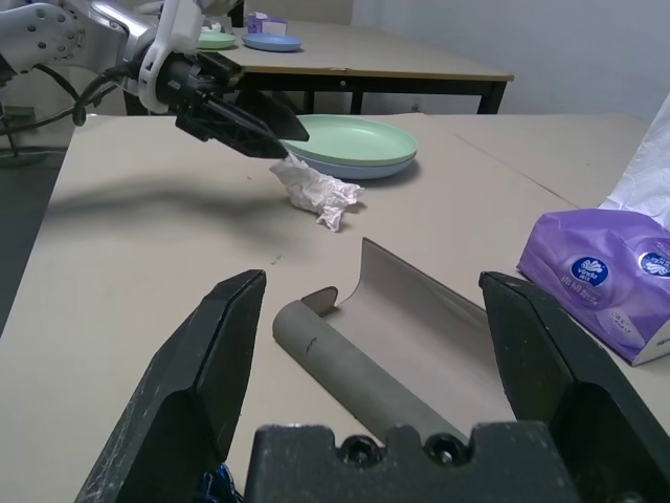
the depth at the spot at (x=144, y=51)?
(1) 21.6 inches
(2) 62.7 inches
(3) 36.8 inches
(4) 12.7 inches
4
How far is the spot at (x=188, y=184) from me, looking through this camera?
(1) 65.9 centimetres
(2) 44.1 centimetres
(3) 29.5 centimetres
2
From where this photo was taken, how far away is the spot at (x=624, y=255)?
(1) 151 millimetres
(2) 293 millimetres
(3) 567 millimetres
2
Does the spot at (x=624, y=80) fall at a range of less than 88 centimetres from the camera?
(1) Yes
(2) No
2
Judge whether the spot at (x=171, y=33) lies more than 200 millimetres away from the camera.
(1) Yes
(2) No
1
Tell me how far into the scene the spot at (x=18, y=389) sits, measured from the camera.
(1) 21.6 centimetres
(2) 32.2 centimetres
1
